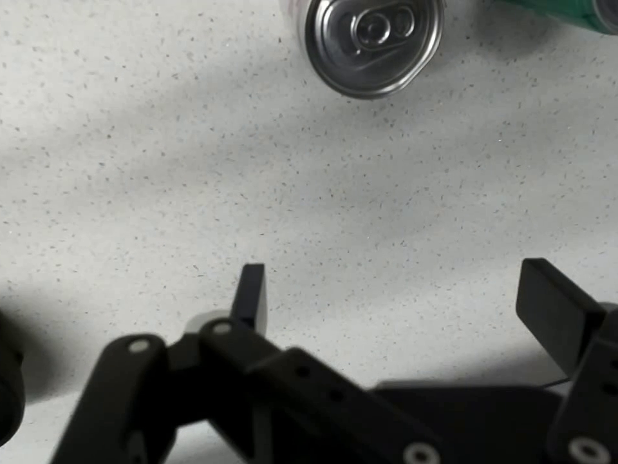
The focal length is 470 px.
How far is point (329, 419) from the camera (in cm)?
7.7
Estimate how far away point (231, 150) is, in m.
0.308
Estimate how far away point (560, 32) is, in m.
0.296
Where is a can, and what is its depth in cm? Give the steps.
Position in the image: (369, 39)
Endpoints: (301, 49), (436, 49)
Span in the image = 436 − 301 = 135 px
Physical span ≈ 5.3 cm
Distance = focal length × physical span ÷ span in the image = 470 × 5.3 ÷ 135 = 18.5 cm
